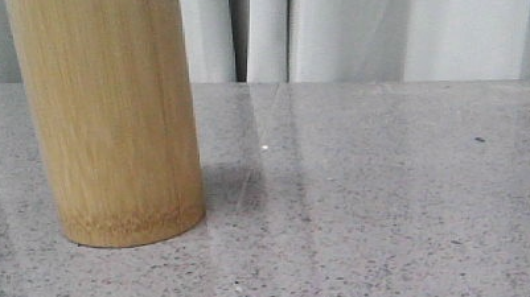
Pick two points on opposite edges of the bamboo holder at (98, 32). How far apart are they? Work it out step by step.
Actual size ≈ 7.6 cm
Opposite edges: (32, 115), (191, 94)
Size in the image = √((191 − 32)² + (115 − 94)²) = 160 px
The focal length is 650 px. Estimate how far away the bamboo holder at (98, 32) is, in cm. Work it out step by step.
Distance = focal length × actual size / size in the image = 650 × 7.6 / 160 = 30.9 cm
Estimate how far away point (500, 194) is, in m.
0.399
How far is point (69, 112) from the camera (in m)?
0.300
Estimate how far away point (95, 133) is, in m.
0.307
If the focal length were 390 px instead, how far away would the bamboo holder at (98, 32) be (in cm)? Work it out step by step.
Distance = focal length × actual size / size in the image = 390 × 7.6 / 160 = 18.5 cm
